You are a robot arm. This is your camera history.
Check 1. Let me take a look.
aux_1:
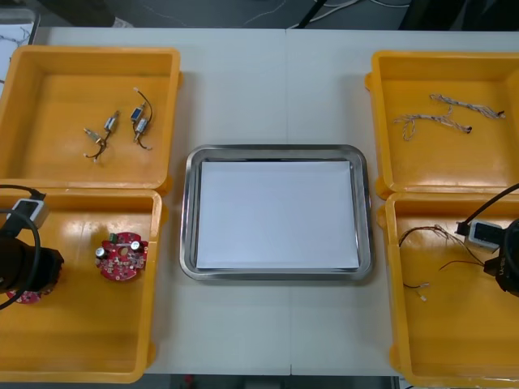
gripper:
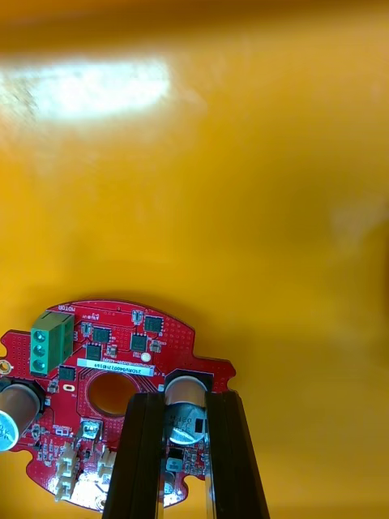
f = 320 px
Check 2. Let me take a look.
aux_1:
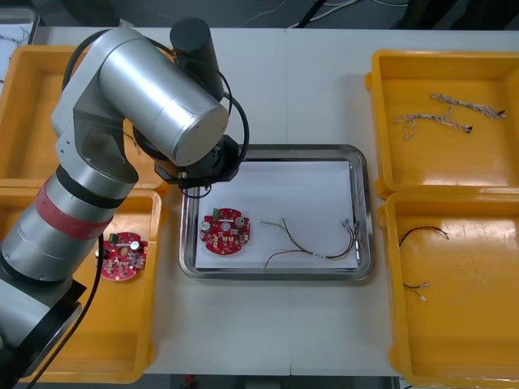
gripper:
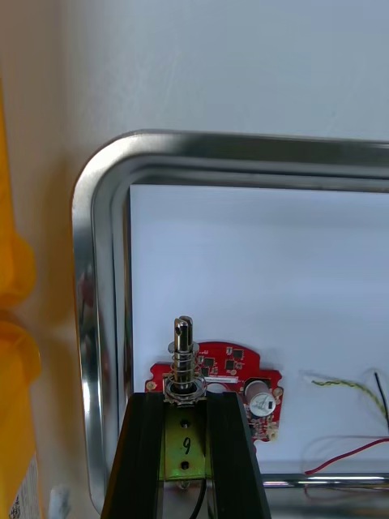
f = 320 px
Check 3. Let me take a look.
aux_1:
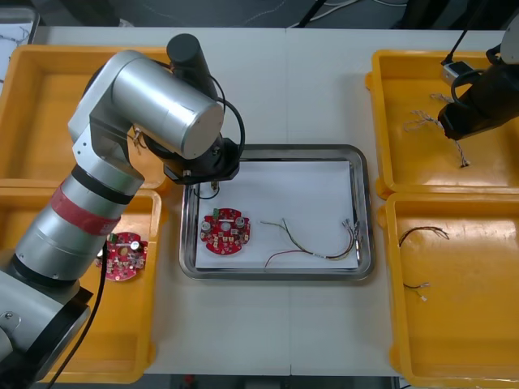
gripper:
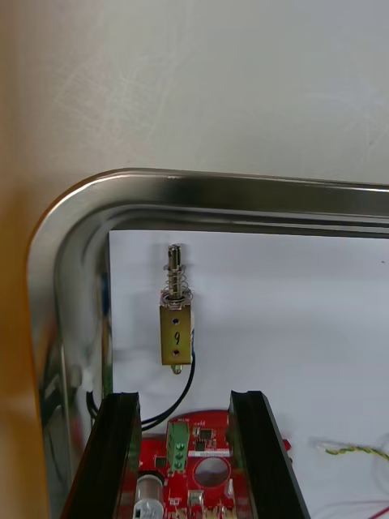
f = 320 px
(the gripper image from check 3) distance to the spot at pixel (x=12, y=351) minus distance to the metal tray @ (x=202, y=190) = 4.6 cm
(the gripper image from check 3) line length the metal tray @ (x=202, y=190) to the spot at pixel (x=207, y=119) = 4.0 cm
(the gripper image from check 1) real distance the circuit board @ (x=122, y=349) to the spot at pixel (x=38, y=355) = 2.8 cm
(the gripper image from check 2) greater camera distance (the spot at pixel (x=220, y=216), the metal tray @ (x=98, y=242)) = the spot at pixel (x=220, y=216)
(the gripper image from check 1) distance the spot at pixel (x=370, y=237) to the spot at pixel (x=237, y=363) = 7.1 cm
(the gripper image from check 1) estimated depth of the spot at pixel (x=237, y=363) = 13.3 cm
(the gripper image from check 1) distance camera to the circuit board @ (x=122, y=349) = 11.6 cm
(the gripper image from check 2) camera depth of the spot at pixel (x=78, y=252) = 15.5 cm
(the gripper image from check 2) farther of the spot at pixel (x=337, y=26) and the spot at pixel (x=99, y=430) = the spot at pixel (x=99, y=430)
